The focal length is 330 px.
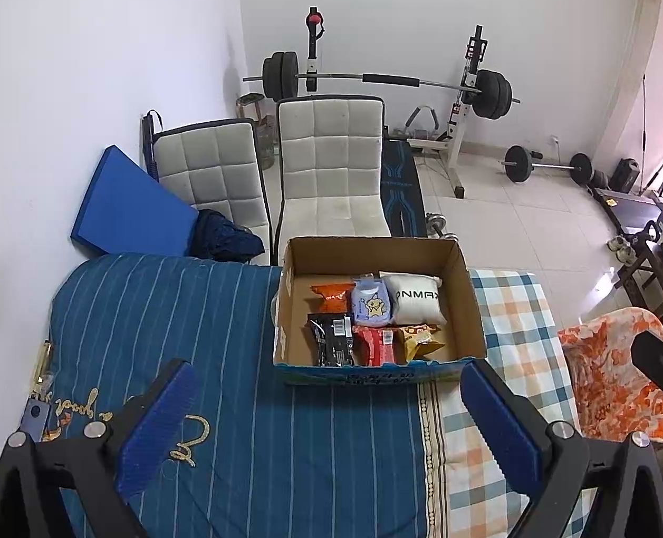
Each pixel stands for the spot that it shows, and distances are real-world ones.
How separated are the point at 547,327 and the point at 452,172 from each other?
1750mm

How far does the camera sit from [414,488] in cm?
43.1

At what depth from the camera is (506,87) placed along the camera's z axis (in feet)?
4.909

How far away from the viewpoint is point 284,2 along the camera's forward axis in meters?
1.503

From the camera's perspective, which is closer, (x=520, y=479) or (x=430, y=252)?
(x=520, y=479)

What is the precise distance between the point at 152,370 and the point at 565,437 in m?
0.643

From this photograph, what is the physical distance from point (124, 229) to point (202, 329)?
0.430 metres

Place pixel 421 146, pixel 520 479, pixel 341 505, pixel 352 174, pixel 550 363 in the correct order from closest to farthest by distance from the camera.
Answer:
pixel 520 479 < pixel 341 505 < pixel 550 363 < pixel 352 174 < pixel 421 146

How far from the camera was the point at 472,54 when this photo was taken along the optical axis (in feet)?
4.901

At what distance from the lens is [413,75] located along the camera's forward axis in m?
1.883

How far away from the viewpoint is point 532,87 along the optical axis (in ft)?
5.908

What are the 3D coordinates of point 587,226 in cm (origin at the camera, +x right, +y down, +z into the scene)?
(196.8, -31.4, 189.3)

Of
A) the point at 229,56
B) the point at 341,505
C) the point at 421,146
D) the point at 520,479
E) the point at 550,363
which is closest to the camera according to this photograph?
the point at 520,479

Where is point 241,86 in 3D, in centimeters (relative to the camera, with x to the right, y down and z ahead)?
(-59.9, -122.5, 186.7)

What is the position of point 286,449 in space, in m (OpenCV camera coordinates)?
(-0.073, 0.301, 0.474)

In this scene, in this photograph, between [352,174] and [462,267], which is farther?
[352,174]

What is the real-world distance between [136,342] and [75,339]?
0.526 feet

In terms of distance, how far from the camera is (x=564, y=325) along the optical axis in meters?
1.421

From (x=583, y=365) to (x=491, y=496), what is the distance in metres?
0.504

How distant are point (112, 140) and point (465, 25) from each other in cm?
210.5

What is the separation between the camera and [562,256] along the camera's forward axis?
1.713 m

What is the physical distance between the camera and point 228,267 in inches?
27.39

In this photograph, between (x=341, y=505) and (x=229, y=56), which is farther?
(x=229, y=56)
